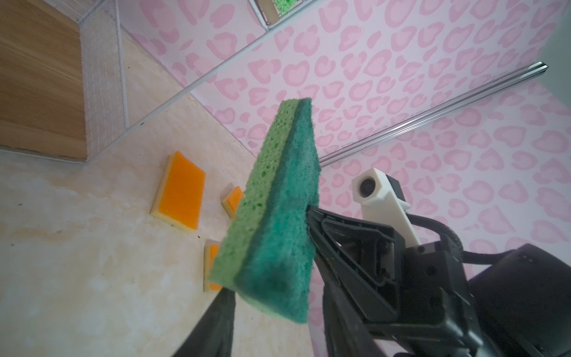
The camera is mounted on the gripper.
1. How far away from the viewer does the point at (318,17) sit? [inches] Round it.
About 17 inches.
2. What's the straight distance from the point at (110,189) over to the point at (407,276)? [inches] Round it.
About 13 inches.
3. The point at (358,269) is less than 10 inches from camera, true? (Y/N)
Y.
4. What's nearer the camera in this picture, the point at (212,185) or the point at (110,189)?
The point at (110,189).
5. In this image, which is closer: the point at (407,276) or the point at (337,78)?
The point at (407,276).
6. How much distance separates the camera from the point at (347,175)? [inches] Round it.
About 32 inches.
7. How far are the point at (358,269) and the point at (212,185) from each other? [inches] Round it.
About 14 inches.
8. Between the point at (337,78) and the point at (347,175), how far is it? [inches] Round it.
About 15 inches.
